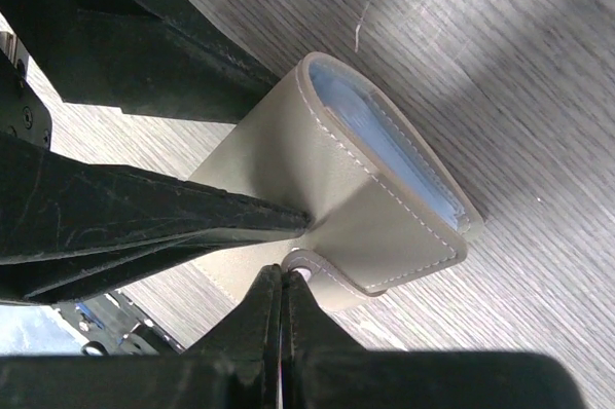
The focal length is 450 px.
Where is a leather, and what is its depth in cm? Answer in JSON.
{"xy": [310, 156], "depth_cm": 12.4}
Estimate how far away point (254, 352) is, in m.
0.080
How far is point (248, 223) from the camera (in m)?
0.117
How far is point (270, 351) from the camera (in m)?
0.079
